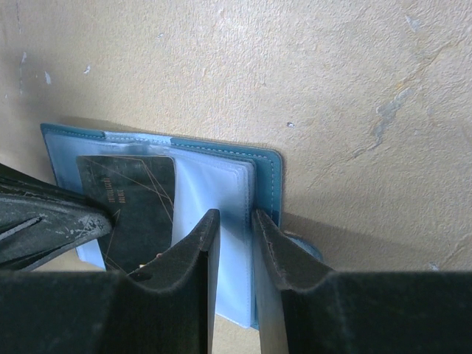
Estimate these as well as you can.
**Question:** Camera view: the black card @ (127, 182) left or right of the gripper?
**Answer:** I'm going with left.

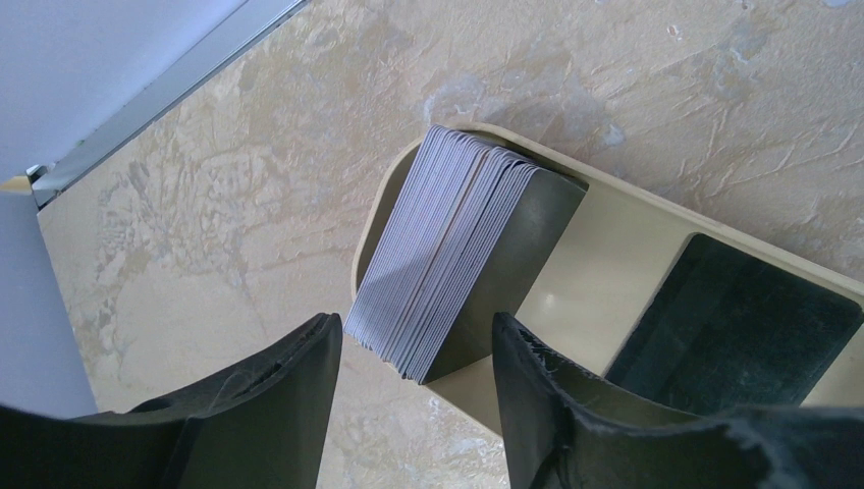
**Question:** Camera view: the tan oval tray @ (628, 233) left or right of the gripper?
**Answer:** I'm going with right.

